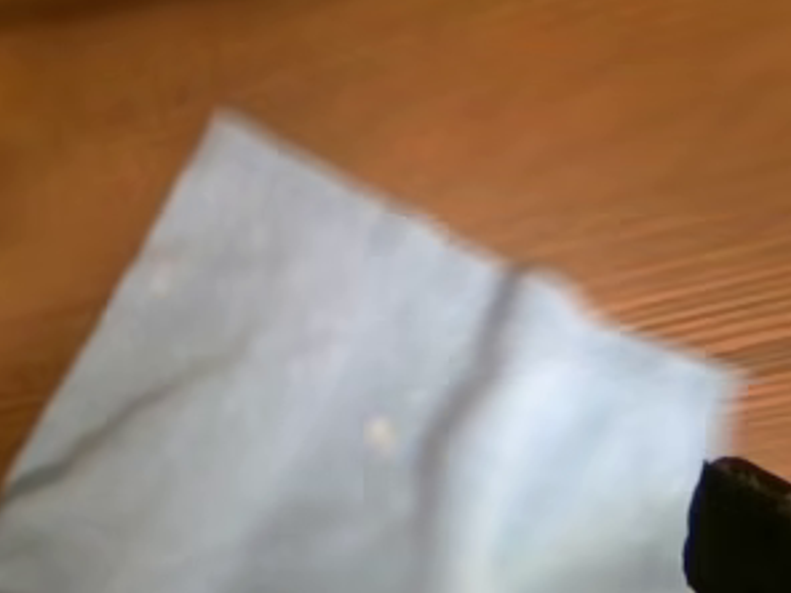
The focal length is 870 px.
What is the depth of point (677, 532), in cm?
27.4
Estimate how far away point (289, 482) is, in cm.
27.9
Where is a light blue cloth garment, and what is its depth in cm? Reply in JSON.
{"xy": [359, 466], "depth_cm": 28.0}
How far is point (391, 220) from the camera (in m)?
0.31
